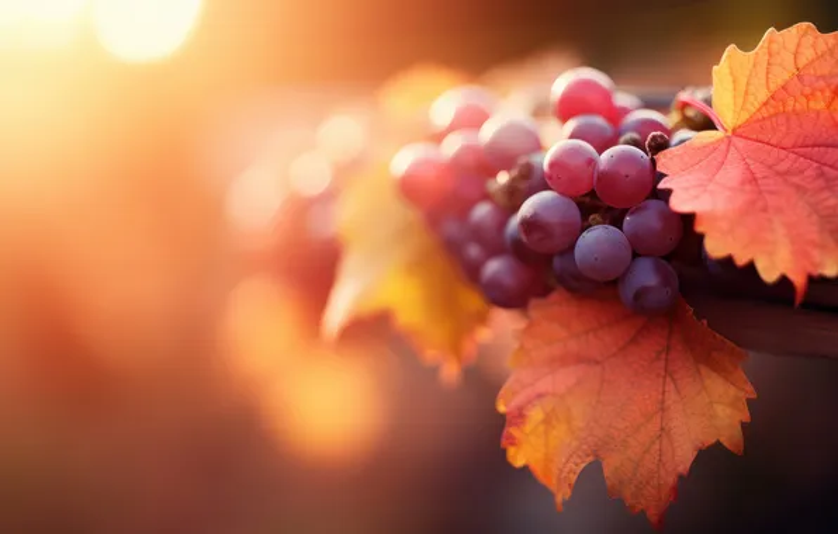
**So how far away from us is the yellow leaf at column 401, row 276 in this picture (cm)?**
39 centimeters

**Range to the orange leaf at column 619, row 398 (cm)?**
29 centimeters

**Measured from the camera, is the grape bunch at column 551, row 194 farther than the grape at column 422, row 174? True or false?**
false

